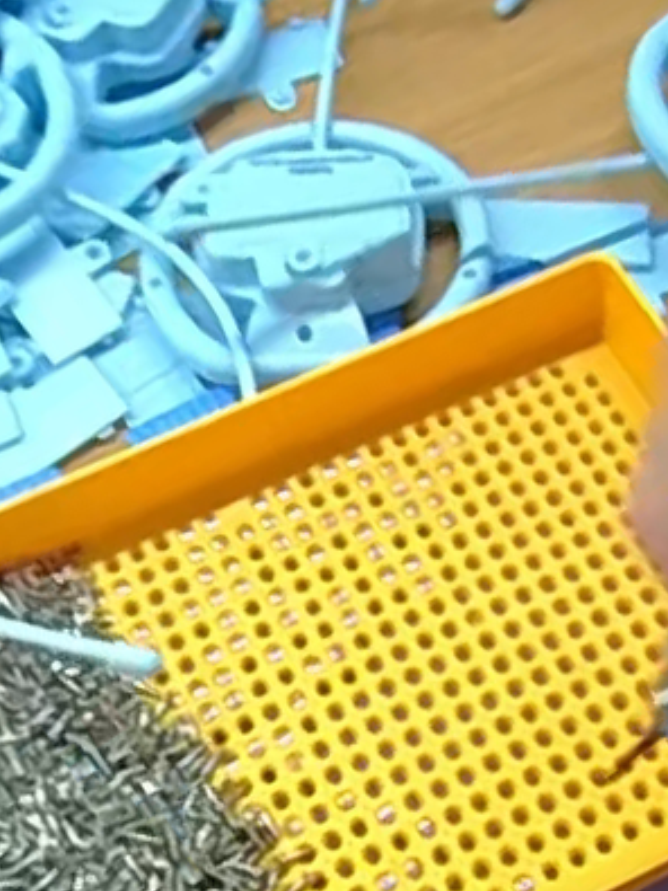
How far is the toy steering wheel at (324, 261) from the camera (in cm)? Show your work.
Edges: (147, 308), (466, 173)
Physical size ≈ 10.3 cm
Size in the image = sqrt((466 - 147)^2 + (308 - 173)^2) = 346 px
Focal length ≈ 1310 px
Distance = focal length * physical size / size in the image = 1310 * 10.3 / 346 = 39.0 cm
